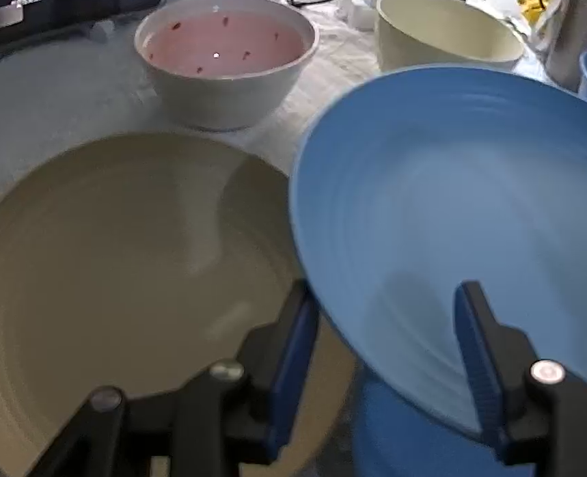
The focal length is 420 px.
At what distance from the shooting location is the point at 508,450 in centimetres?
6.5

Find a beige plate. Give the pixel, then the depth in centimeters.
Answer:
[113, 281], 19.0 centimeters

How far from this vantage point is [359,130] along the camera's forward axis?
0.567 ft

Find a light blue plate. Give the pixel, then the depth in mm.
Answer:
(496, 227), 168 mm

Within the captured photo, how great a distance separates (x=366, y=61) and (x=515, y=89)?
169 mm

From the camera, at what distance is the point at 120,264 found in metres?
0.195

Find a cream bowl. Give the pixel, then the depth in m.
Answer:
(445, 32), 0.307 m

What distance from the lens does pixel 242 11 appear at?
0.909 ft

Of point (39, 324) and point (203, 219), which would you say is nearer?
point (39, 324)

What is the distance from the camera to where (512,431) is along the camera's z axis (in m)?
0.066

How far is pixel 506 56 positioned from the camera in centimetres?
27.0

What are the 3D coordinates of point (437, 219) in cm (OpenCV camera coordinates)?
(6.0, -0.8, 17.0)

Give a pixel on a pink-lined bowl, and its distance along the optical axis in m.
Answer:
(226, 59), 0.290 m

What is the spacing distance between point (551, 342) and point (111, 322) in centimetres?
18.4

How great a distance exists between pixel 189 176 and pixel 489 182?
5.97 inches

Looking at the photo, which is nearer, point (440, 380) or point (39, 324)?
point (440, 380)

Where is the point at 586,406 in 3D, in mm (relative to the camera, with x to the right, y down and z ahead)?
(52, 34, 60)

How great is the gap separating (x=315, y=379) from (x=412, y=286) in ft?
0.174

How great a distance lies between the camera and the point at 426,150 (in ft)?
0.608

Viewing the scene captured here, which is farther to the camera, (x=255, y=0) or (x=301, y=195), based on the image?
(x=255, y=0)

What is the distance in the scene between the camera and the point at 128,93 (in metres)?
0.275
